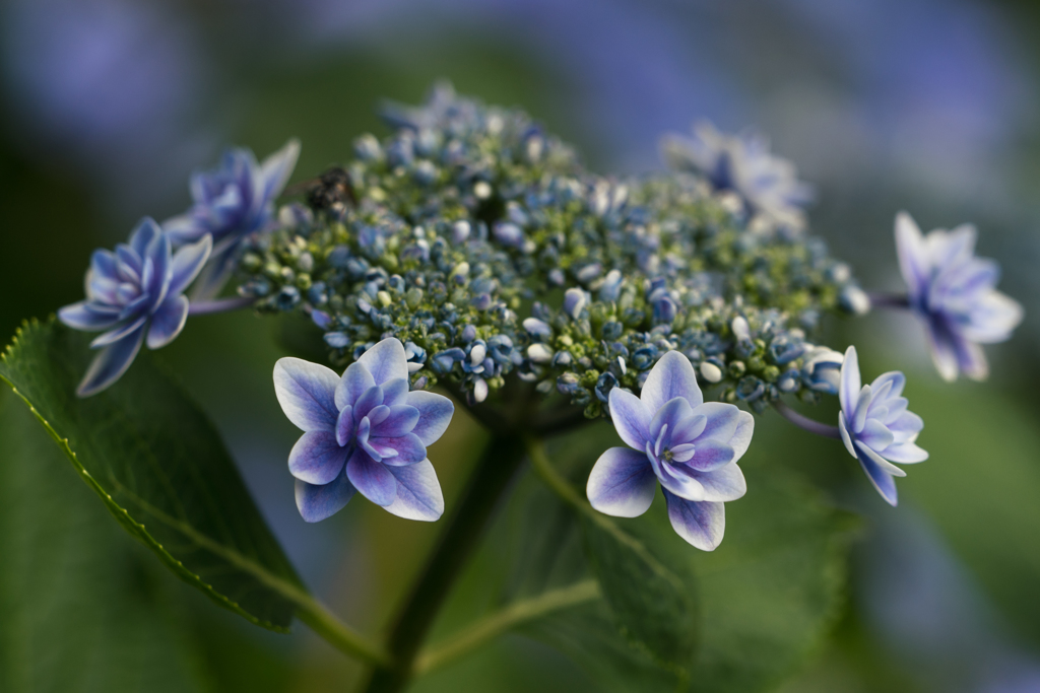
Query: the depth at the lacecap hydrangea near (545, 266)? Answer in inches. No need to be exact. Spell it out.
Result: Nine inches.
